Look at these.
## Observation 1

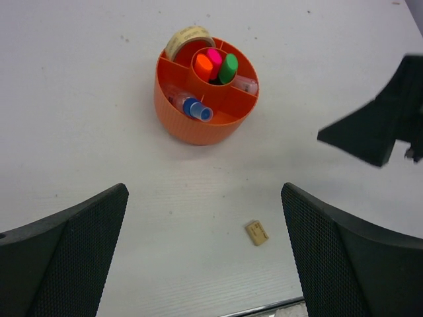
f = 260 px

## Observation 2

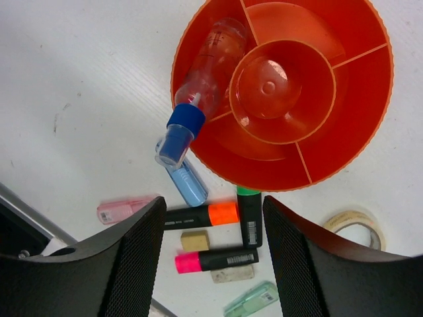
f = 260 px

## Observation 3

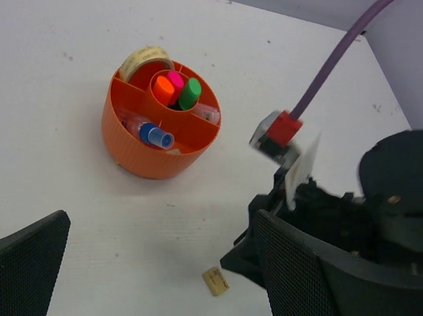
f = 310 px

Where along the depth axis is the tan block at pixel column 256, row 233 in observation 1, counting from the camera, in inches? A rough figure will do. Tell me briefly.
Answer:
About 15 inches.
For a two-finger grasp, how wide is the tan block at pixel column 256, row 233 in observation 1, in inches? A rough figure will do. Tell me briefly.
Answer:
Around 1 inch, I'd say.
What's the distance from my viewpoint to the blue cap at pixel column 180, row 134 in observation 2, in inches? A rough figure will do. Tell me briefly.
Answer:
Around 6 inches.
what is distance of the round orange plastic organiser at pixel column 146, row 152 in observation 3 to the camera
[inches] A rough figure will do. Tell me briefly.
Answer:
It's roughly 14 inches from the lens.
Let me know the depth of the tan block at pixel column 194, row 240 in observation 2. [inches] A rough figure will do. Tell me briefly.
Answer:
Close to 13 inches.
